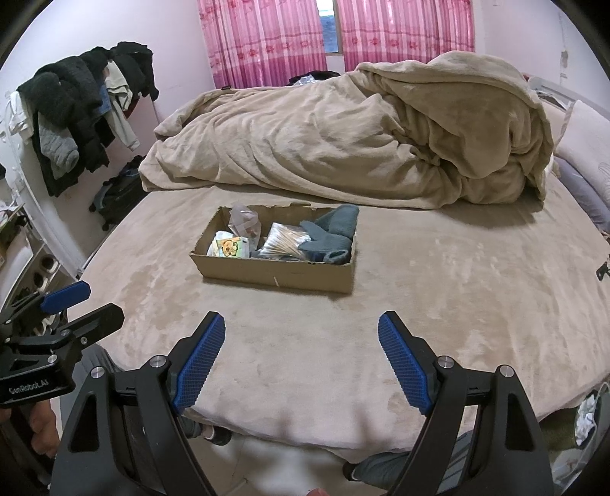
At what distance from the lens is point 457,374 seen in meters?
0.07

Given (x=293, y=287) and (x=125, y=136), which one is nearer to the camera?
(x=293, y=287)

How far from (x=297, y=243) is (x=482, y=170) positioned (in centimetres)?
42.7

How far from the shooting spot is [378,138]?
0.41 meters

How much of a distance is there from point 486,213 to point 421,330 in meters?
0.39

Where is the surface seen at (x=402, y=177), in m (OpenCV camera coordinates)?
(0.211, -0.152, 0.446)

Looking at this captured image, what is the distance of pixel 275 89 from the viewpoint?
73.1 cm

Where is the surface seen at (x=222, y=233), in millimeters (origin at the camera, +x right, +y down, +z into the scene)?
(-142, -31, 409)

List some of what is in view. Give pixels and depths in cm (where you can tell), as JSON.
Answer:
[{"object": "crumpled clear plastic bag", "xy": [244, 219]}, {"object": "grey-blue cloth", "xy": [332, 229], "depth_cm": 33.4}]

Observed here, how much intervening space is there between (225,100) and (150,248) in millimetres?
612

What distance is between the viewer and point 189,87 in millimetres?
1905

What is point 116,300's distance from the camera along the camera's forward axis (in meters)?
0.37

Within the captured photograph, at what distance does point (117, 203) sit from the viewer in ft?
3.72

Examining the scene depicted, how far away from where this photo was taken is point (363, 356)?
27.6 centimetres

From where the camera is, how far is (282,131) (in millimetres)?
495

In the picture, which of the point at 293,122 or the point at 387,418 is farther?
the point at 293,122

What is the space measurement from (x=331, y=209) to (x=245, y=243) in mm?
149

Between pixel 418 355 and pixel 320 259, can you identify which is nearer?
pixel 418 355
